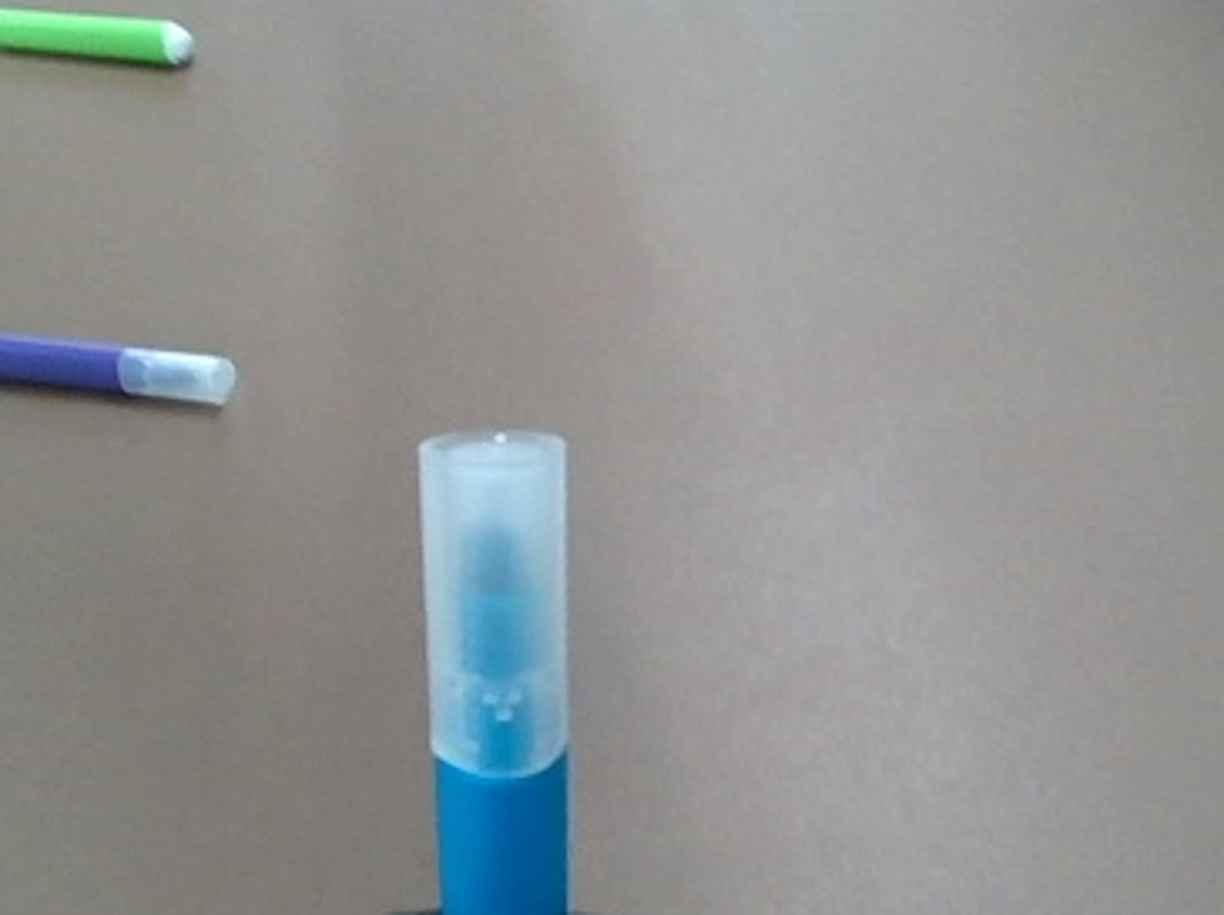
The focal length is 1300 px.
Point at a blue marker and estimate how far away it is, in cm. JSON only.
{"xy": [491, 491], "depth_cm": 13.0}
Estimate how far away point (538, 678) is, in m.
0.135
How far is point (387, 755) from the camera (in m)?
0.346
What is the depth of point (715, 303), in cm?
41.3
